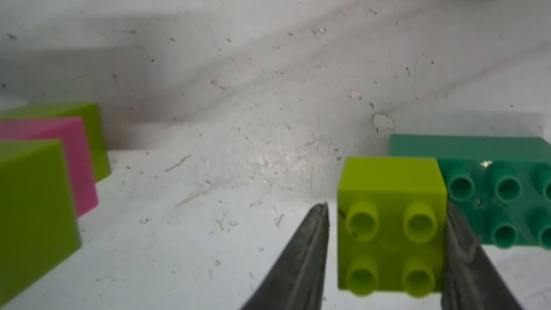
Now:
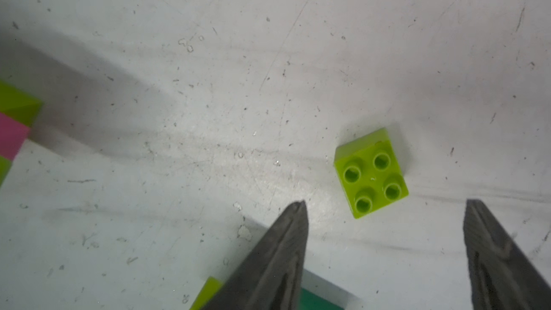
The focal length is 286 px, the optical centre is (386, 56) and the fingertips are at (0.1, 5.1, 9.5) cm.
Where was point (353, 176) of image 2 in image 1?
out of view
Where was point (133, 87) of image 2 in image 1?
[160, 26]
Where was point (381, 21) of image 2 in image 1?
out of view
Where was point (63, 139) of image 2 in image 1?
[133, 130]
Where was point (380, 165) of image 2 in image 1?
out of view
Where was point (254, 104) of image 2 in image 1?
out of view
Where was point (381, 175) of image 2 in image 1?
out of view
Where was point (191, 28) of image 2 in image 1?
out of view
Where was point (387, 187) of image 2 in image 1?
out of view
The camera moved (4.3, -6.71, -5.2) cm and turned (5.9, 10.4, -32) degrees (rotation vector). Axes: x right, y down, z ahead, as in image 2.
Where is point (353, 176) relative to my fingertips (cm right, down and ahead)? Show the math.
In image 1: out of view, so can't triangulate
Estimated depth: about 14.7 cm
Right of the camera: about -1.7 cm
Down from the camera: about 5.8 cm
Offset = (right, down, depth) - fingertips = (-1.7, 5.8, 14.7) - (0.1, 5.1, 9.5) = (-1.8, 0.7, 5.2) cm
Between the fingers? no
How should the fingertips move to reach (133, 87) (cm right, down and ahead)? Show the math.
In image 1: (160, 26)
Lens distortion: small
Without the rotation = (160, 26) rotated by (-5.9, -10.4, 32) degrees = (126, -94)
Parallax in y = -94 - 87 = -181 px
Pixels from centre = -94 - 56 = -150 px
Depth = (focal length * move down - pixels from centre * move ahead) / parallax = (286 * (-6.71) - (-150) * (-5.2)) / (-181) = (-1919.06 - 780) / (-181) = -2699.06 / (-181) = 14.9 cm
Right of the camera = (x - centre x) * depth / focal length = (133 - 386) * 14.9 / 286 = -13.2 cm
Down from the camera = (y - centre y) * depth / focal length = (87 - 56) * 14.9 / 286 = 1.6 cm
Offset = (right, down, depth) - fingertips = (-13.2, 1.6, 14.9) - (0.1, 5.1, 9.5) = (-13.3, -3.5, 5.4) cm
Between the fingers? no
